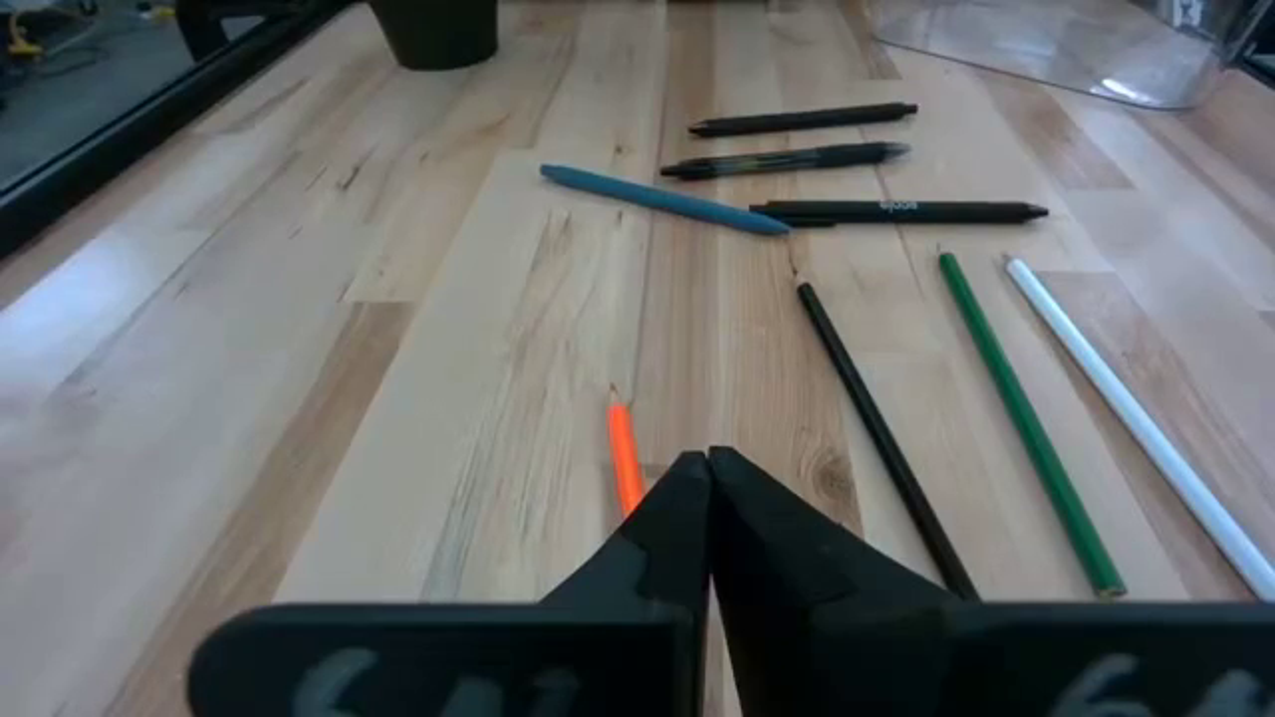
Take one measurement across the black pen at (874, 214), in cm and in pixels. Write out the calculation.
Physical span ≈ 13.8 cm
Opposite edges: (765, 214), (1046, 214)
Apparent span = 1046 − 765 = 281 px
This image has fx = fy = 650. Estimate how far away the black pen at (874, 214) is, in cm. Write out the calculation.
Depth = focal length × physical span ÷ apparent span = 650 × 13.8 ÷ 281 = 31.9 cm
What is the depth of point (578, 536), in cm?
20.1
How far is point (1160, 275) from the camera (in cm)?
28.5
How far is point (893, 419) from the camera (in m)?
0.231
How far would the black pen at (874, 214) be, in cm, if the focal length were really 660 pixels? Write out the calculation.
Depth = focal length × physical span ÷ apparent span = 660 × 13.8 ÷ 281 = 32.4 cm
